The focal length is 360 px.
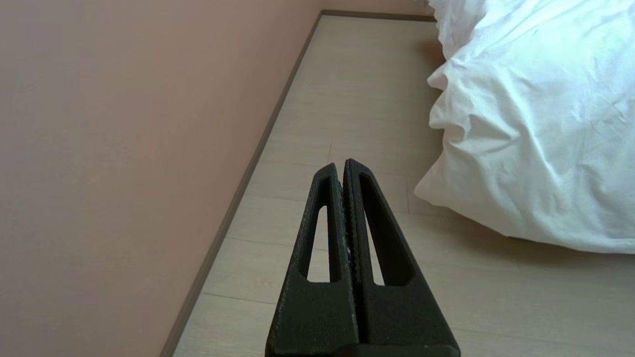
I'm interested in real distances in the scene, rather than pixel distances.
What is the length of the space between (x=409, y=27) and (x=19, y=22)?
269.1 centimetres

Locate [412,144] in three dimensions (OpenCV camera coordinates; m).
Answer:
(0.386, -0.138, 1.485)

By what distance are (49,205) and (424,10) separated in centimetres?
286.2

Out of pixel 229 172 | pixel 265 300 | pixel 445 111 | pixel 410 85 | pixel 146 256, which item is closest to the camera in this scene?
pixel 146 256

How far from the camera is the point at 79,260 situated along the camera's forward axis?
48.1 centimetres

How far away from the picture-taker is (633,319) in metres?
0.89

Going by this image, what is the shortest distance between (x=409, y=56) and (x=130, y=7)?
1971 millimetres

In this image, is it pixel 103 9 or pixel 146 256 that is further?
pixel 146 256

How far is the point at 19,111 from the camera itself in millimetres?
372

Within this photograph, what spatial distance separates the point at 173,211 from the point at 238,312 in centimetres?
31.5

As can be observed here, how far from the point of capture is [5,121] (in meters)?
0.36

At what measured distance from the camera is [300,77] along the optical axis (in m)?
2.00

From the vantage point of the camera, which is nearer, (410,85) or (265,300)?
(265,300)

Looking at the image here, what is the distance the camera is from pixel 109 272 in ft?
1.80

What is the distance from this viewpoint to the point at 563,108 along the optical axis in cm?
73.0

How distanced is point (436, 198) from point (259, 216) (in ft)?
1.77

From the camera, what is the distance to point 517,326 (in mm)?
870

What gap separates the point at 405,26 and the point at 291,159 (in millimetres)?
1842

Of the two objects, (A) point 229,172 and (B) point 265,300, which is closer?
(B) point 265,300

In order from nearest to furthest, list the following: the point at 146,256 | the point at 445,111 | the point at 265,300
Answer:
the point at 146,256 < the point at 445,111 < the point at 265,300

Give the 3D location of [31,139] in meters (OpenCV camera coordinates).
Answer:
(-0.314, -0.043, 0.388)

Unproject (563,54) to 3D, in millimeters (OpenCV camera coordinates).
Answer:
(494, -250, 740)

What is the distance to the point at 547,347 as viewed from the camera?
2.720 ft
